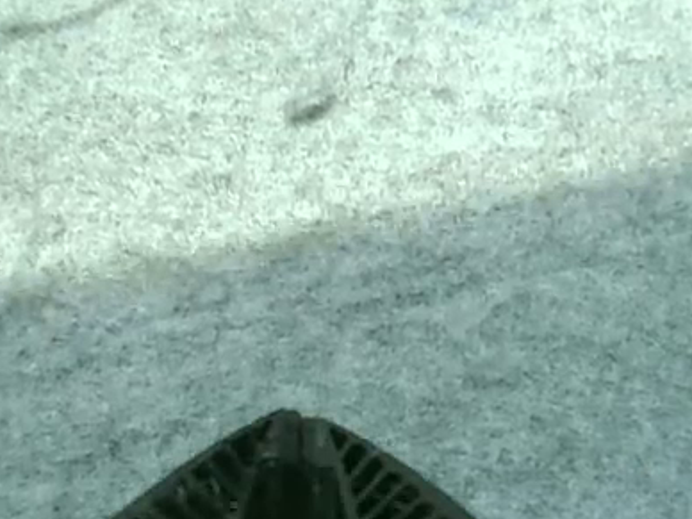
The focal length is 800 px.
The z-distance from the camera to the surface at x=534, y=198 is 188 mm.
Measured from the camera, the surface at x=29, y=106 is 201 mm away.
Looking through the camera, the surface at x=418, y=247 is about 185 mm away.
